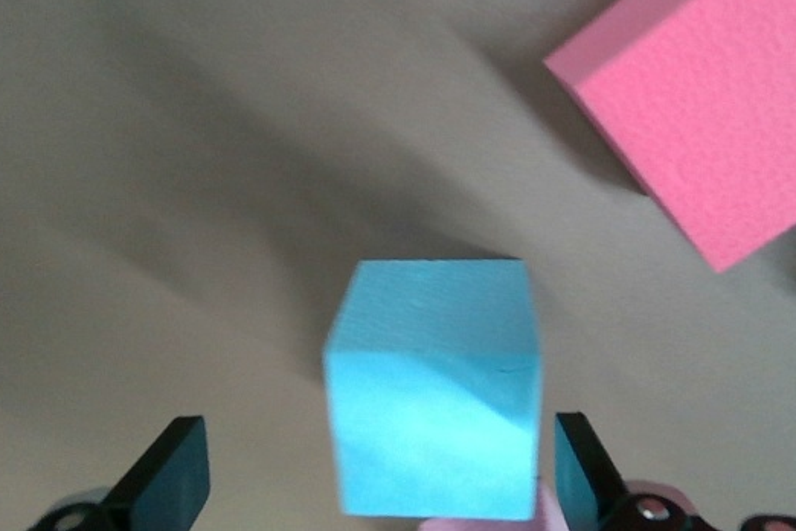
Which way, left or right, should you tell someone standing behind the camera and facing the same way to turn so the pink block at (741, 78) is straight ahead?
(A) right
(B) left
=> A
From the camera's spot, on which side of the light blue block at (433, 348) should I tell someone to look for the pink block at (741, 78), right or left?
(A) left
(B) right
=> B
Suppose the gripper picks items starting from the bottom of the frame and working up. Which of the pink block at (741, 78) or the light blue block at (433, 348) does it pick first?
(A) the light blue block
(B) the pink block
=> A
